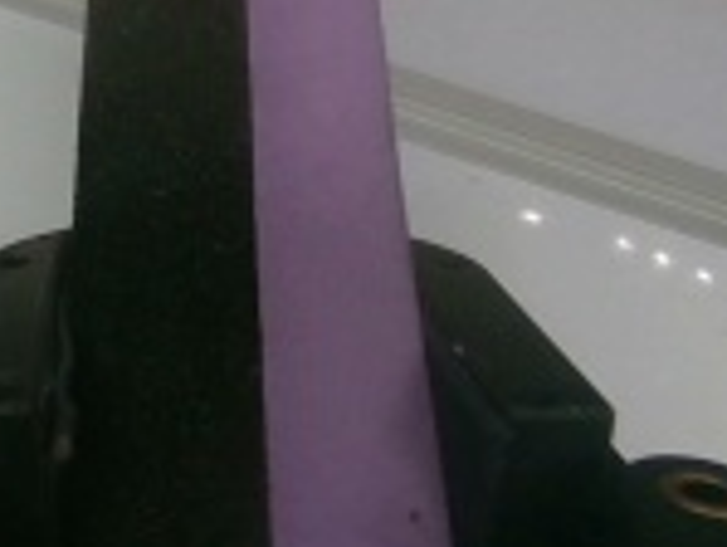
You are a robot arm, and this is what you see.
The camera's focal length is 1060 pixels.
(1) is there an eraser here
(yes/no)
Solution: yes
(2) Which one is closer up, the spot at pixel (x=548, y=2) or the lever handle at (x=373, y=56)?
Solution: not in the image
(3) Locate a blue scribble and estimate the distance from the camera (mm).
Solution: not in the image
